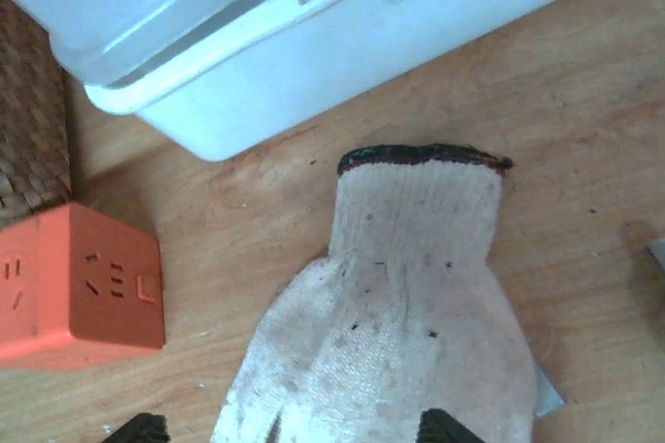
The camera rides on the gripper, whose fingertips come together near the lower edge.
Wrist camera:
Q1. remaining end effector advance to the dirty white glove? A rough figure will do.
A1. ~7 centimeters.

Q2. Does the dirty white glove lie on the left-hand or right-hand side of the gripper?
A2. Right.

